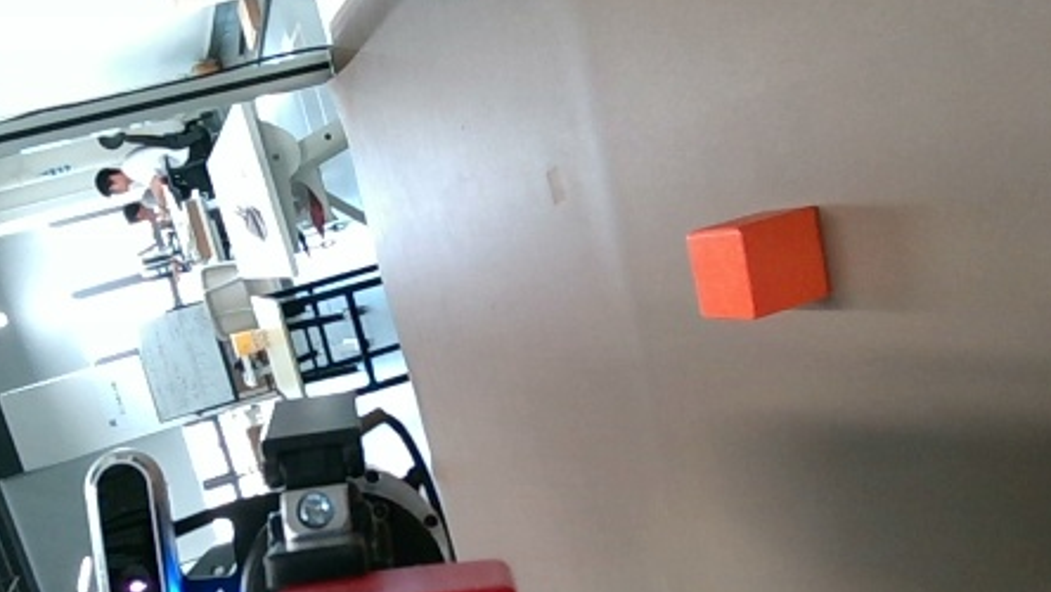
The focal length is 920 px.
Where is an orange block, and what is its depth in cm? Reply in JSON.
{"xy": [758, 264], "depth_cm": 47.4}
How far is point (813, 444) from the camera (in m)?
0.539
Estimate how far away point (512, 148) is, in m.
0.828
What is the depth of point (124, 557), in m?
0.360
